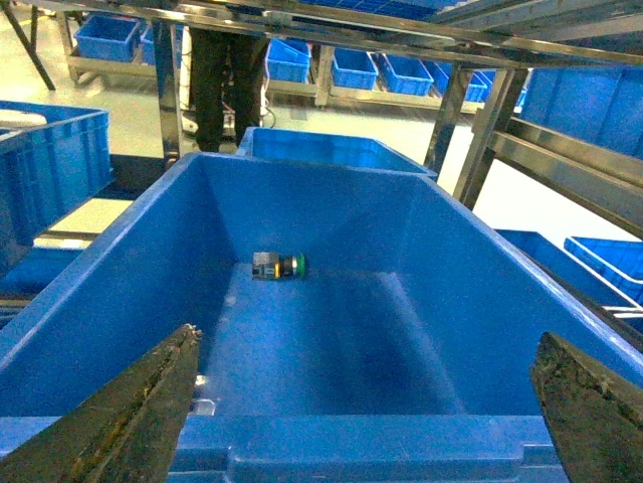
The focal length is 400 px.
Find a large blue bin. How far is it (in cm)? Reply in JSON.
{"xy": [264, 143], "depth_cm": 97.3}
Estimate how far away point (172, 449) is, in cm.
8.6
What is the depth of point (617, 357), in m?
0.246
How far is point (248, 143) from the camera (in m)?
0.771
